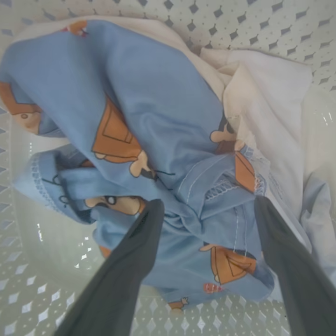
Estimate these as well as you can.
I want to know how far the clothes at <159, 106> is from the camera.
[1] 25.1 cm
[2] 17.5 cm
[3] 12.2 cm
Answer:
[3] 12.2 cm
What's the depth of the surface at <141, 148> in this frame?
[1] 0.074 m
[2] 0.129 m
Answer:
[2] 0.129 m
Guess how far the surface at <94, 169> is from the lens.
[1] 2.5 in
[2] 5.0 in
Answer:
[2] 5.0 in
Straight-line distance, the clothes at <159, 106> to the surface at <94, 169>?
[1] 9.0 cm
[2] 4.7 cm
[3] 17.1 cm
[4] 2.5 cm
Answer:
[2] 4.7 cm
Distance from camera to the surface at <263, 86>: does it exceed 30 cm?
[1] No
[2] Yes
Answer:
[1] No
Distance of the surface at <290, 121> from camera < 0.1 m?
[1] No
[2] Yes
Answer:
[1] No
